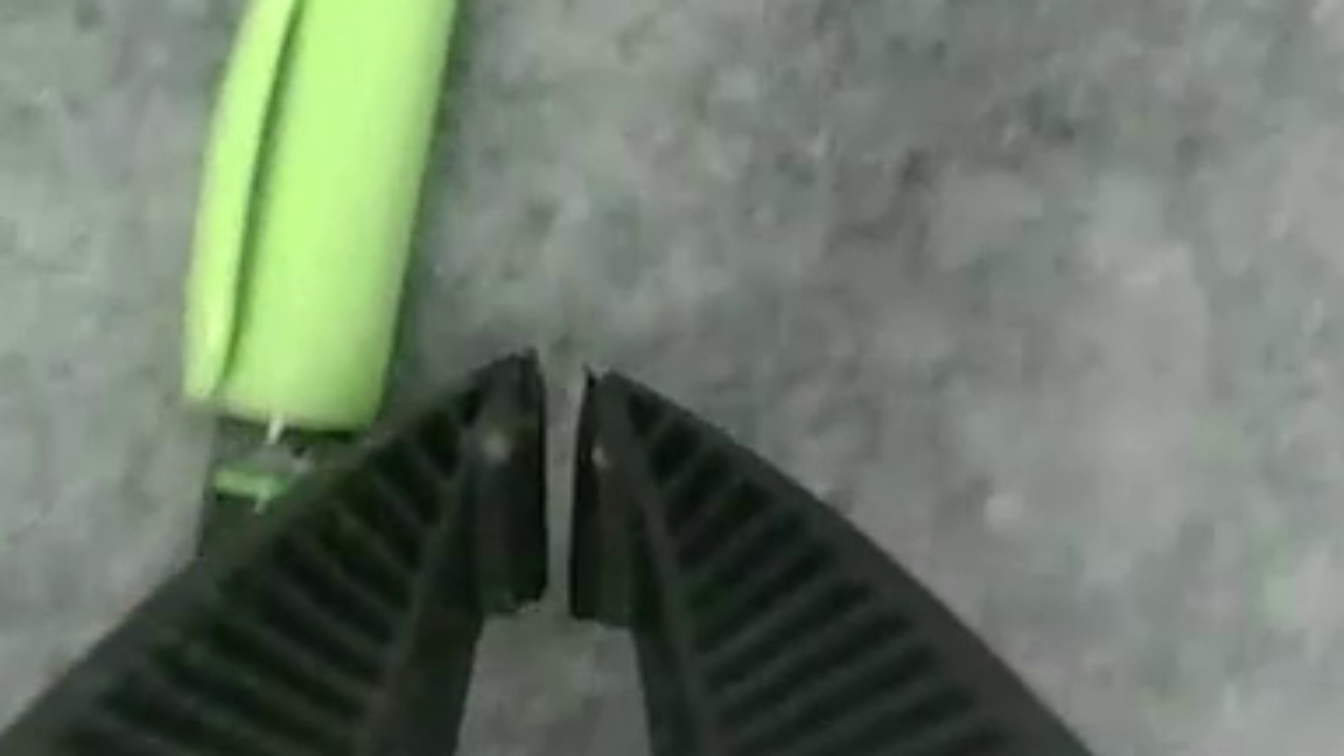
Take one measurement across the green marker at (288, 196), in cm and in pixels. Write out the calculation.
True span ≈ 1.6 cm
Edge pixels: (201, 180), (418, 221)
Apparent span = √((418 - 201)² + (221 - 180)²) = 221 px
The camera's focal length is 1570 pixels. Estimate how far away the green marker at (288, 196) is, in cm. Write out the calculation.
Depth = focal length · true span / apparent span = 1570 · 1.6 / 221 = 11.4 cm
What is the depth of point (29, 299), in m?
0.12
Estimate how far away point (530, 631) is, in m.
0.13
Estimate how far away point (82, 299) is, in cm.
11.8
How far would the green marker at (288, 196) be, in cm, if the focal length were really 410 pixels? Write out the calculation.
Depth = focal length · true span / apparent span = 410 · 1.6 / 221 = 3.0 cm
